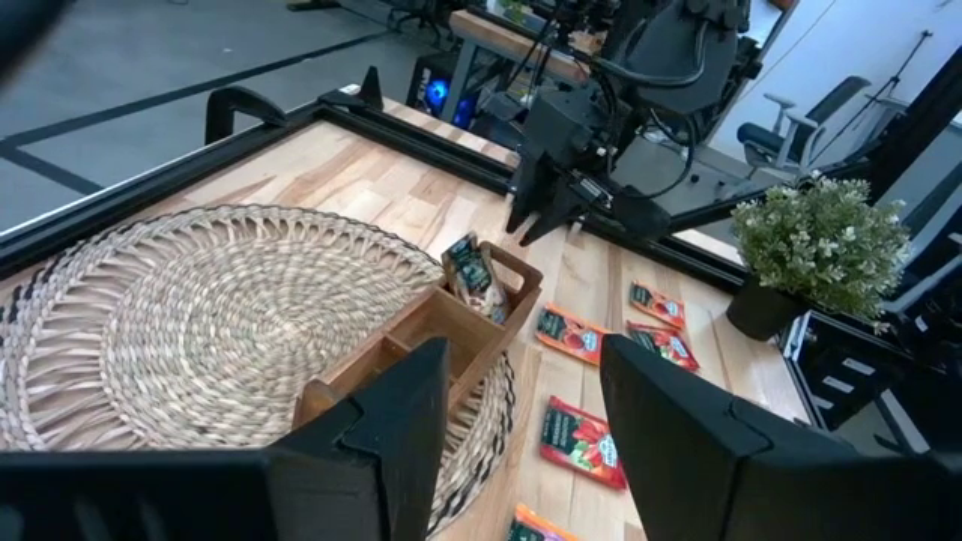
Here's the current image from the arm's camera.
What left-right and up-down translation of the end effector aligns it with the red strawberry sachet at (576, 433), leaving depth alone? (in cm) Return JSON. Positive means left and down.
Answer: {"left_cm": -6.8, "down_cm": 21.3}
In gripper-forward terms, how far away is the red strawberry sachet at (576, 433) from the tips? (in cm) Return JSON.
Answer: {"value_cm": 24.7}
